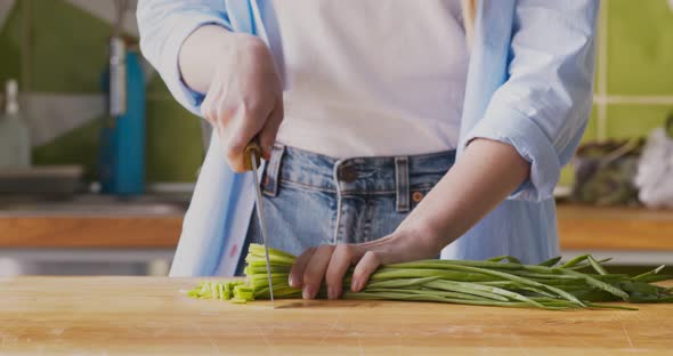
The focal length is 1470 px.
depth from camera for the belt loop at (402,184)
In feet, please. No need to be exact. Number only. 6
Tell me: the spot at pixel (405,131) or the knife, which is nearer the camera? knife
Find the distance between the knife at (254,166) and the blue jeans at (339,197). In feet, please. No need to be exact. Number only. 1
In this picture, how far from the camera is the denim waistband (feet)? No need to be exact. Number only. 6
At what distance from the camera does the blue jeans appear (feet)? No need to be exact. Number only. 6
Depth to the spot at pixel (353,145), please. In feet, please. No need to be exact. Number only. 6
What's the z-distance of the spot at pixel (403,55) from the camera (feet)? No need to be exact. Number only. 6
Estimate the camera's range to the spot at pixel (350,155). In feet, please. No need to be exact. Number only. 6
